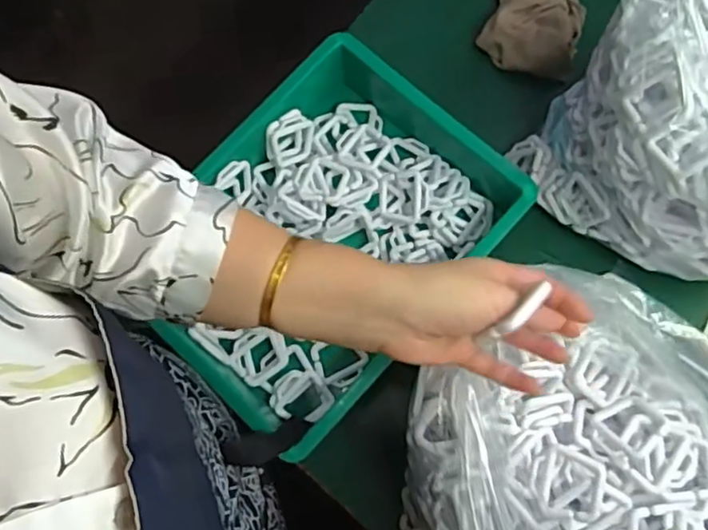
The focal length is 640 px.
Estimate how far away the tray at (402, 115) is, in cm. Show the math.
Opposite edges: (440, 106), (200, 375)
Actual size ≈ 36.1 cm
Size in the image = sqrt((440 - 200)^2 + (375 - 106)^2) = 361 px
Depth = focal length * actual size / size in the image = 640 * 36.1 / 361 = 64.0 cm
